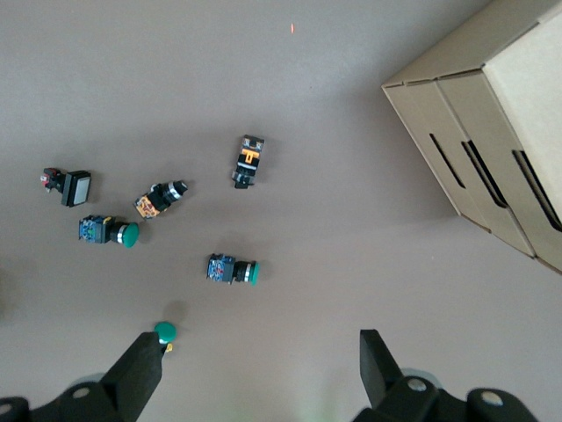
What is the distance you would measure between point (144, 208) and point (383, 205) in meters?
0.363

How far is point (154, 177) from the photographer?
1.677 ft

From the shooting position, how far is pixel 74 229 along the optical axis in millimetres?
533

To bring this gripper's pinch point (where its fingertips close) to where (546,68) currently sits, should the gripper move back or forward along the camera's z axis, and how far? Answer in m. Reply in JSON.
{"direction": "forward", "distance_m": 0.078}

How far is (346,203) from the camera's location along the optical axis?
53.1cm

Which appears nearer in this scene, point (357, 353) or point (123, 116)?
point (123, 116)

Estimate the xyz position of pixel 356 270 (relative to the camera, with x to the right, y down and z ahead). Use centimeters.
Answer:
(12.3, 9.6, 56.6)

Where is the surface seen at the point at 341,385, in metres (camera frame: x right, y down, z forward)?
(0.109, 0.326, 0.637)

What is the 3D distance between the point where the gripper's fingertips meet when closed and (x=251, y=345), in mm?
478

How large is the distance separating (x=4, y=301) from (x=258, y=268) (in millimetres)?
436

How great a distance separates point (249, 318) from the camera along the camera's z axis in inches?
23.19

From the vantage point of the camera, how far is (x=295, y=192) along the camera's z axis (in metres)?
0.523

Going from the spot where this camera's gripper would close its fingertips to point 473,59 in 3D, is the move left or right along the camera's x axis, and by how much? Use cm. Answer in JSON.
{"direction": "right", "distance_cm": 16.2}

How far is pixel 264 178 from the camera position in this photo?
1.692 ft

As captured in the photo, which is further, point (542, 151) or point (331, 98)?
point (331, 98)

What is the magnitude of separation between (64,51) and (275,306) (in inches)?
19.30

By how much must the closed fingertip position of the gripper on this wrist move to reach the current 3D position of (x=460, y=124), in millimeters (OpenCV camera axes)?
(184, -146, 166)

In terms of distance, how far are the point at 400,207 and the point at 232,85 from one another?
0.313 metres

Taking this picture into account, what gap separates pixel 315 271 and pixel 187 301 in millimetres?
223

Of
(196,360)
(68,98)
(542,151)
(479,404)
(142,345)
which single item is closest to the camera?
(479,404)

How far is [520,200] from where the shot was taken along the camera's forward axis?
12.64 inches

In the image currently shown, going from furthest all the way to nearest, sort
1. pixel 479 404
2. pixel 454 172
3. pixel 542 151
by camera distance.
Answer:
pixel 454 172 > pixel 542 151 > pixel 479 404

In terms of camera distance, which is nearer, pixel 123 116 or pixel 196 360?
pixel 123 116

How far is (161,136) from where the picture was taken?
493mm

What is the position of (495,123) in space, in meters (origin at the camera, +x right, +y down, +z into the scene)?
(0.173, -0.072, 0.273)

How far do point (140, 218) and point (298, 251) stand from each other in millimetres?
255

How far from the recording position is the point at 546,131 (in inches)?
10.04
